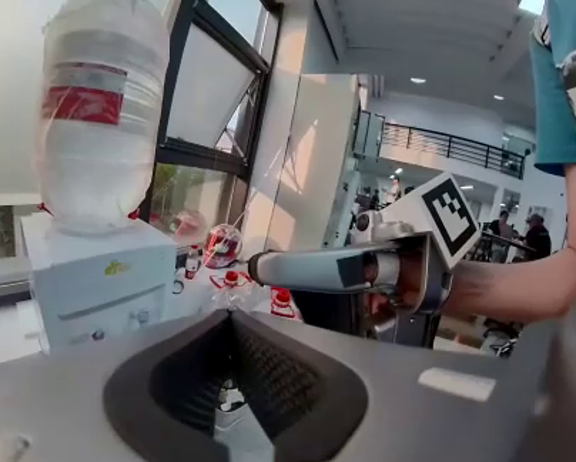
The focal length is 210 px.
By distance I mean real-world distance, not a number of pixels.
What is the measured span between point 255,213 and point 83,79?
1.477 m

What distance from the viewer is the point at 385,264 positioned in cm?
16.4

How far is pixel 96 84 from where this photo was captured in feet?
0.655

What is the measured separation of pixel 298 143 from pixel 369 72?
5.956ft

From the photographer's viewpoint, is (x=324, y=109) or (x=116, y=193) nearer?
(x=116, y=193)

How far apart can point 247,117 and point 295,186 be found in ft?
2.147

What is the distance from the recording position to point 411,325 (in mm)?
167

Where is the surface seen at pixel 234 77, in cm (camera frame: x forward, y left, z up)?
(124.5, 31.9, 106.0)

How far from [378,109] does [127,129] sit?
23.438 ft

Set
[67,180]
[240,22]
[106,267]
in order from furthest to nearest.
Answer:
[240,22]
[106,267]
[67,180]

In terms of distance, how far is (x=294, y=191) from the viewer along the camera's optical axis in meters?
1.548

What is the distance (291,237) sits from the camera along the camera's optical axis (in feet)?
5.257

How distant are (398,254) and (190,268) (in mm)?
1059

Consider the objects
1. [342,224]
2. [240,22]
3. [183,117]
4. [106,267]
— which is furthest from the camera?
[342,224]

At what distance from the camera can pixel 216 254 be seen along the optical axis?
1278 mm

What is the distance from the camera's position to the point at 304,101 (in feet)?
4.659

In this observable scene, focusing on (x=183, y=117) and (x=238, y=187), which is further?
(x=238, y=187)

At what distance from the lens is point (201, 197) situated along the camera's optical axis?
1.635 metres

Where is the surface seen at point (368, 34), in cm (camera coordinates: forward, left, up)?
(187.0, -102.6, 208.8)

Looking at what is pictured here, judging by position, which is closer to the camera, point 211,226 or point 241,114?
point 241,114

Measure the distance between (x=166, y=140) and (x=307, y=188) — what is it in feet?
3.193

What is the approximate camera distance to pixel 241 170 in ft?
5.089

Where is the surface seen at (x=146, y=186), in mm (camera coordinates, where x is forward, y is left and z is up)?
(370, 287, 91)
